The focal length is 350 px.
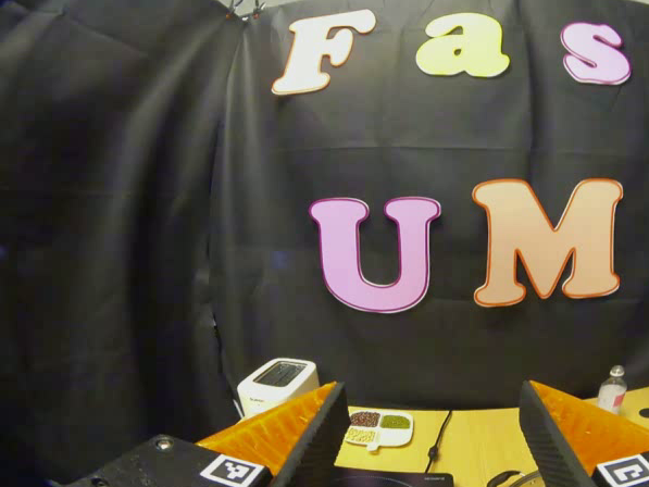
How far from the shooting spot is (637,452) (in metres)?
0.05

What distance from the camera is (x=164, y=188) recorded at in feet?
2.85

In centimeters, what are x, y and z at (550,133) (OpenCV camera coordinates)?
(50.0, -29.4, 63.2)

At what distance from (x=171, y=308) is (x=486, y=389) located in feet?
2.79

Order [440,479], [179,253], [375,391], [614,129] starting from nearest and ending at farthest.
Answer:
[440,479]
[614,129]
[375,391]
[179,253]

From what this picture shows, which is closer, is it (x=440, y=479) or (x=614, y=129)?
(x=440, y=479)

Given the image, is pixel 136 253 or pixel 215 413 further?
pixel 215 413

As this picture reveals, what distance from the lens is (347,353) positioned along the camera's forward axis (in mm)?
845

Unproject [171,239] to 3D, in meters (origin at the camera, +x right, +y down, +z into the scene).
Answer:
(-0.429, -0.008, 0.893)

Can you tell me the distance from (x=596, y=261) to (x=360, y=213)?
22.52 inches

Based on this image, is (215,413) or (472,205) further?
(215,413)

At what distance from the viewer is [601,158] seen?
58.5cm

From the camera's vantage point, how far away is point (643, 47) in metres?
0.49

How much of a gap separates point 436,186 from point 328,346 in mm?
525

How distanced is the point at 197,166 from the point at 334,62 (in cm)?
51.6

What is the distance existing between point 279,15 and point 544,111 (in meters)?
0.92

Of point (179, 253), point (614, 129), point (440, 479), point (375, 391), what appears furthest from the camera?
point (179, 253)

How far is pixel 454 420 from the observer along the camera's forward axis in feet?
2.29

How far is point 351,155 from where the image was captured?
0.83 metres

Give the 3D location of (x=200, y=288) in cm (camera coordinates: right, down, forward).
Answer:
(-37.0, 14.5, 96.7)

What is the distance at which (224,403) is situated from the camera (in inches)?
36.97

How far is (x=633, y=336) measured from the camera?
57.7 centimetres

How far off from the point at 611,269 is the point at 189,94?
1.25 meters
